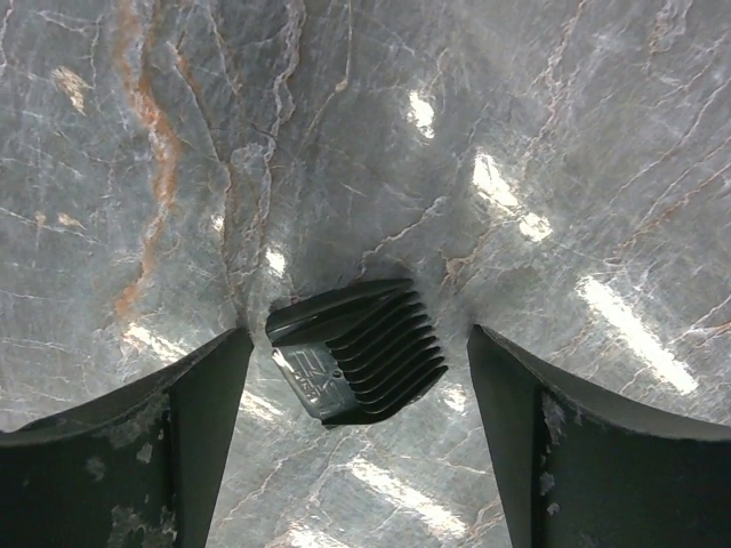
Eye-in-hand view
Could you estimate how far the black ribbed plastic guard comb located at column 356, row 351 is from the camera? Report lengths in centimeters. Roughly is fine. 14 centimeters
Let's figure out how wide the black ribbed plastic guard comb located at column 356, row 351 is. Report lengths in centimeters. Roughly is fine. 5 centimeters
